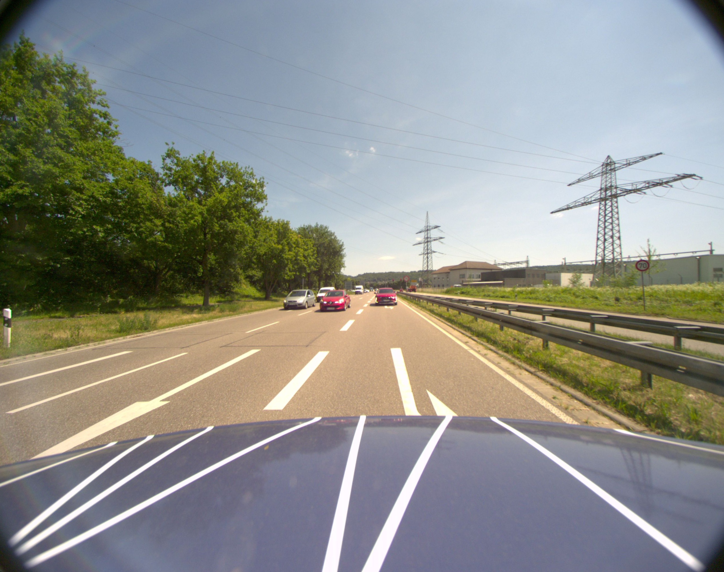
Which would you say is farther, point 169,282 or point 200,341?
point 169,282

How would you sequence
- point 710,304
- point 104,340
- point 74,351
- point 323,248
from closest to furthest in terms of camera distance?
point 74,351, point 104,340, point 710,304, point 323,248

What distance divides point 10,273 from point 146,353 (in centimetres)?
1331

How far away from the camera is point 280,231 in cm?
2621

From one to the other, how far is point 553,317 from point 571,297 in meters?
21.4

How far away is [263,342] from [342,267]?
64.4 meters

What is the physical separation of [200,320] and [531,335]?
1443 centimetres

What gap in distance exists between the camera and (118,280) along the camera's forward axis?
891 inches

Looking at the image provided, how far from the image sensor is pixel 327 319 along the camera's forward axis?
44.7 ft

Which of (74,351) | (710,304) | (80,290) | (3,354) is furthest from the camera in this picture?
(80,290)

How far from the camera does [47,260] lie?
13.4m

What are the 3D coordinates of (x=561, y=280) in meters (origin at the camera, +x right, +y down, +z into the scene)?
(61.04, -2.63, 78.38)

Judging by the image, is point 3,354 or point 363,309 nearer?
point 3,354

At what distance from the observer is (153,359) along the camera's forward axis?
21.6 ft

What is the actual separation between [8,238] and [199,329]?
11.5 m

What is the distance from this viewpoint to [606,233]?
4490 centimetres

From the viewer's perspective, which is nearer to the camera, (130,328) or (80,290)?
(130,328)

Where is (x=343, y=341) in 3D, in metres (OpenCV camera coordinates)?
(-0.64, 1.66, 8.09)

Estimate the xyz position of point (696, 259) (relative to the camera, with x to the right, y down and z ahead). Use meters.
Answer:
(30.28, -2.67, 23.12)

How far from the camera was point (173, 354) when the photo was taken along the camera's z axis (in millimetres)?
7090

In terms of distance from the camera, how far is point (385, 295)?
856 inches

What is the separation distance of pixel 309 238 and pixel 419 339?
40.2m

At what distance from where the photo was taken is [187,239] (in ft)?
52.4
